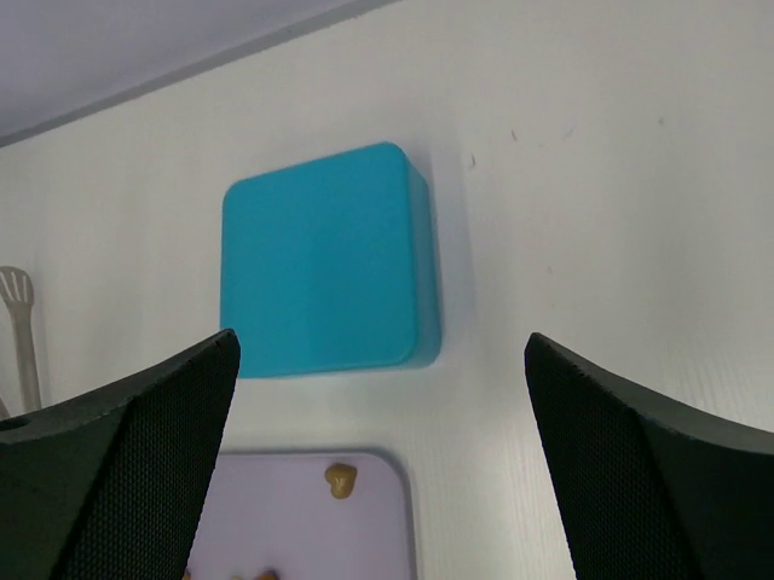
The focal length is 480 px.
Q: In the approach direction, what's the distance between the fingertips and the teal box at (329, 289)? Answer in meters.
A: ~0.160 m
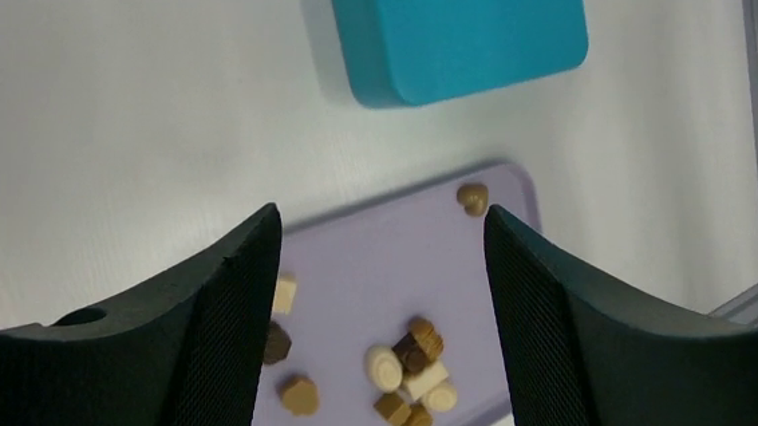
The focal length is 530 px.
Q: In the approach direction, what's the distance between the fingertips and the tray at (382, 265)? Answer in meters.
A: ~0.114 m
